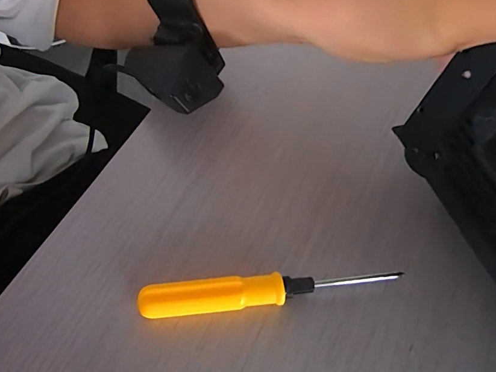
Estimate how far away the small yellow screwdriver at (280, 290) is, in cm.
18.5
